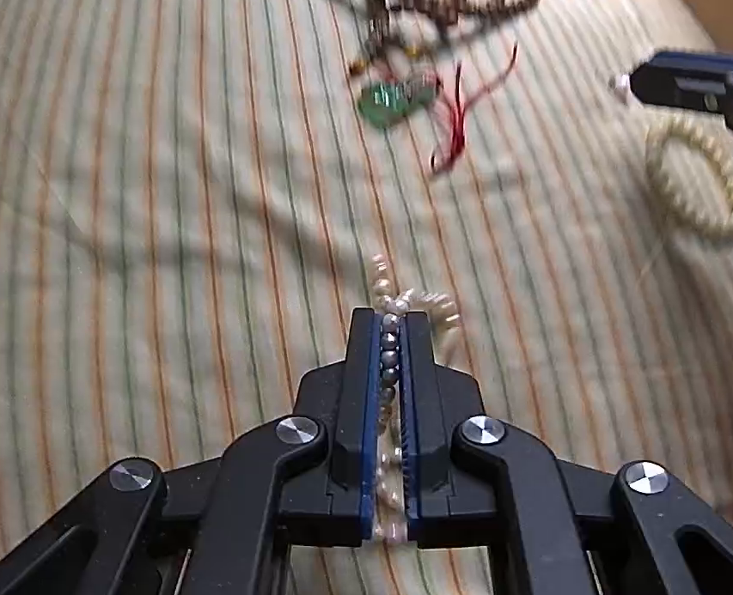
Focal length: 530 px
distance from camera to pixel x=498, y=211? 18.2 centimetres.
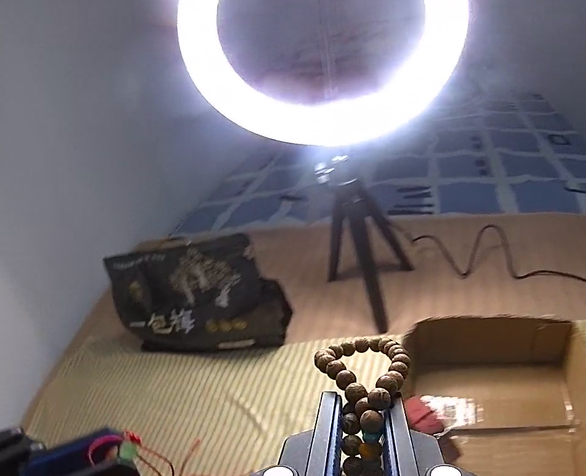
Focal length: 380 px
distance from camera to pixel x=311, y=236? 65.8 centimetres.
